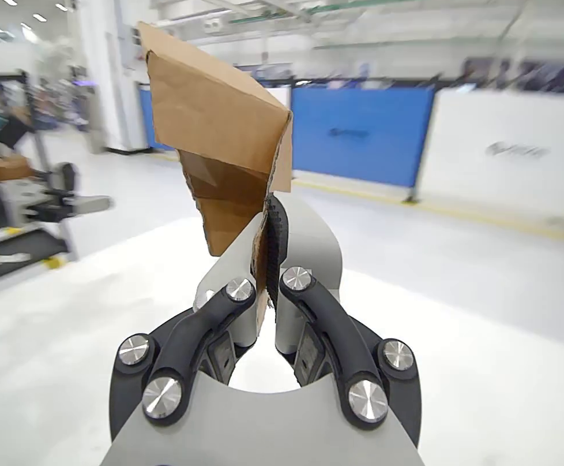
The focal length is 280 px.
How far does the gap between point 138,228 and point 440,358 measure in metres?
2.390

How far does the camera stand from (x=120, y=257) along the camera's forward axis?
58.0cm

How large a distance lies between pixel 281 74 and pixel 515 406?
537.3cm

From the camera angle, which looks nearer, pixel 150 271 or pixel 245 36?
pixel 150 271

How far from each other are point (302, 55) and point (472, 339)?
520.1 centimetres

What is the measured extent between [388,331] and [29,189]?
1.733 ft

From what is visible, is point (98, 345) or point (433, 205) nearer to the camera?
point (98, 345)

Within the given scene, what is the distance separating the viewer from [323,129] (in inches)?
122.83

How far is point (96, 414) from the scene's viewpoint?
0.302m

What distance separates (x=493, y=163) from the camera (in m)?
2.438

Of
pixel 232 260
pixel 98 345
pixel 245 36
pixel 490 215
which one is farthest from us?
pixel 245 36

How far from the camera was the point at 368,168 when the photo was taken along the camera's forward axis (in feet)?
10.000

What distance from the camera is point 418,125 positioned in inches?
102.56

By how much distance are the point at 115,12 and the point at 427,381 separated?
14.032ft

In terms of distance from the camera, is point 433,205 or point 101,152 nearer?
point 433,205

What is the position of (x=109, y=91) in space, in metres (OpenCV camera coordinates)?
(-2.252, -1.800, 3.295)

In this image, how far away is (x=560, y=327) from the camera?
1.419 meters

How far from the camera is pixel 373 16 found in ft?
12.466

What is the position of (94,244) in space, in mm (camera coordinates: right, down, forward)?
(-1436, 90, 2051)

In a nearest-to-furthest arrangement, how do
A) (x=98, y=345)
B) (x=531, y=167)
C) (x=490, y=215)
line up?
(x=98, y=345), (x=531, y=167), (x=490, y=215)

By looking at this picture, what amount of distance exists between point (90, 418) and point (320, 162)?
3.249 meters

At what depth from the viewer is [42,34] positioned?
371.2 cm

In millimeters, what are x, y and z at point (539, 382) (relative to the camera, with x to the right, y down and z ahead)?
(321, 188, 342)
